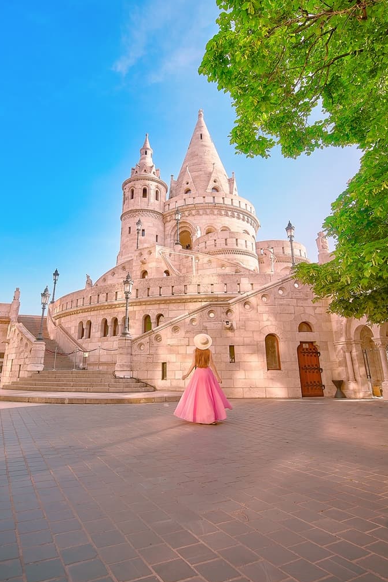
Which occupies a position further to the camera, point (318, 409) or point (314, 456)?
point (318, 409)

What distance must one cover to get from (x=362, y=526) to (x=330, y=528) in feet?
0.98

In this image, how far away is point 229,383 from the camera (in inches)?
592

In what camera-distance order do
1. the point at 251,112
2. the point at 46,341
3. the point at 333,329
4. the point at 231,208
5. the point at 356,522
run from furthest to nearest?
the point at 231,208, the point at 46,341, the point at 333,329, the point at 251,112, the point at 356,522

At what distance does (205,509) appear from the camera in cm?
352

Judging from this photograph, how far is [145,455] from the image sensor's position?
543 centimetres

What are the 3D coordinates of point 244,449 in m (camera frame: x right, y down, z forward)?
(0.82, 2.61, 5.86)

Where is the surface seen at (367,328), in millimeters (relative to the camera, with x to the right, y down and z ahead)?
(8227, 1712, 16461)

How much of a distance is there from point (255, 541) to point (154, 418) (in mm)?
6348

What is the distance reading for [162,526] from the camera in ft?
10.4

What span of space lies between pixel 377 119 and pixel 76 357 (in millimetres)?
20880

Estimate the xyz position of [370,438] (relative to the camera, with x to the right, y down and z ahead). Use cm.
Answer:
(335, 276, 679)

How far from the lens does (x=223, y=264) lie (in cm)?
2625

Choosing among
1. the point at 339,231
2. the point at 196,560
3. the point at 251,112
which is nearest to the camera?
the point at 196,560

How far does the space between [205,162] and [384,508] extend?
47.9 m

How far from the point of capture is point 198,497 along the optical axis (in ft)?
12.5

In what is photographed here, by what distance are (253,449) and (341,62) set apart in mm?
6541

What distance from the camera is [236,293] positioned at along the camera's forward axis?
65.3 feet

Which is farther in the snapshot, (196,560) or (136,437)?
(136,437)

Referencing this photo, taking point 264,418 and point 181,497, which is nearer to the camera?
point 181,497

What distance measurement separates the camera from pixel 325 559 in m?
2.67

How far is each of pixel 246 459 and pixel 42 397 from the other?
33.8 feet

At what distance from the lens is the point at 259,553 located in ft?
8.96
